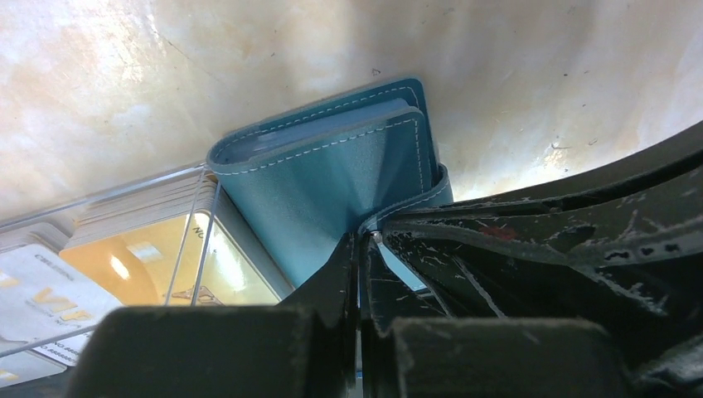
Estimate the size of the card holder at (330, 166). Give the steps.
True span ~ 7.2 cm
Edges: (247, 219), (427, 120)
Span in pixels = sqrt((427 - 247)**2 + (219 - 120)**2) = 205 px
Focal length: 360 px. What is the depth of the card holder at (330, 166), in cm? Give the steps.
Distance from the camera = focal length * true span / span in pixels = 360 * 7.2 / 205 = 12.6 cm
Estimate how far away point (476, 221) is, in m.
0.10
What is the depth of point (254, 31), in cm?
10.5
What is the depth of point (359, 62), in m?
0.12
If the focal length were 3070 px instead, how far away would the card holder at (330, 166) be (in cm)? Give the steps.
Distance from the camera = focal length * true span / span in pixels = 3070 * 7.2 / 205 = 107.8 cm
